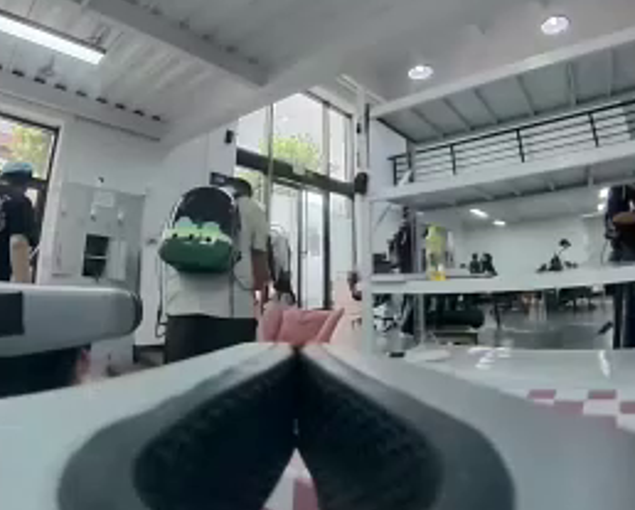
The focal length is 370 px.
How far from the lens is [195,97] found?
377.9 centimetres

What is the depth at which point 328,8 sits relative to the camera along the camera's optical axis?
2361 millimetres

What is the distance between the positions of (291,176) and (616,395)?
641.9cm

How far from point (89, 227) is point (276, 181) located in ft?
12.004

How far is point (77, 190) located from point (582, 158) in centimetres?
411.7

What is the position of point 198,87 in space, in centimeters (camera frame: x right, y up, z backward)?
(-129.1, 175.5, -356.6)

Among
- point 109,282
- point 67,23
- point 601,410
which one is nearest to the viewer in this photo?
point 601,410

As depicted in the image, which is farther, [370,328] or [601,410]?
[370,328]

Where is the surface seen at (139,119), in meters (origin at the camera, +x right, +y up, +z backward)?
(-2.267, 1.631, -4.155)

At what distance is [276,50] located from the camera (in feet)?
9.542

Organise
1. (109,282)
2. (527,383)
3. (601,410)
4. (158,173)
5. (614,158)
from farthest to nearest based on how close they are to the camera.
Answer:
(158,173) → (109,282) → (527,383) → (614,158) → (601,410)

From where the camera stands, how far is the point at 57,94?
3408 mm

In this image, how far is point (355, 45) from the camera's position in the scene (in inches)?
98.70

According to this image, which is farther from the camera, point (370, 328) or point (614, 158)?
point (370, 328)

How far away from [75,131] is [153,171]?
1.119 metres

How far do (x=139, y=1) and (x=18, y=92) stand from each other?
2201 millimetres

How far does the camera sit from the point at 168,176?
4.654 meters

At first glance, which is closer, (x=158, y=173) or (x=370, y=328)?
(x=370, y=328)

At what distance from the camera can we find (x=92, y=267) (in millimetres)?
3586

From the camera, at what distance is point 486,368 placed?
1.594m

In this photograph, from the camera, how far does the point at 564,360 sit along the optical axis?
5.155ft

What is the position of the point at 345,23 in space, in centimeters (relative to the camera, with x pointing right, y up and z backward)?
(24.3, 179.7, -253.4)

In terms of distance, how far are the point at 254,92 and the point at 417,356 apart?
106.72 inches
